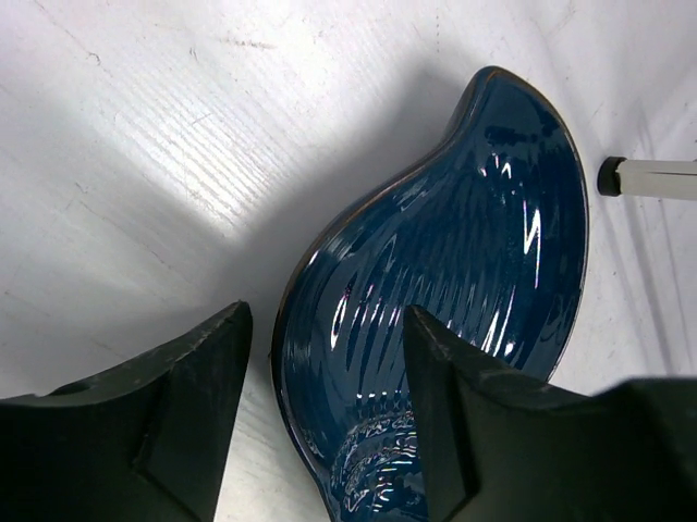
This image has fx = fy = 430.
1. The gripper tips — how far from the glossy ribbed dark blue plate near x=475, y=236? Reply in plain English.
The separation between the fingertips and the glossy ribbed dark blue plate measures 72 mm.
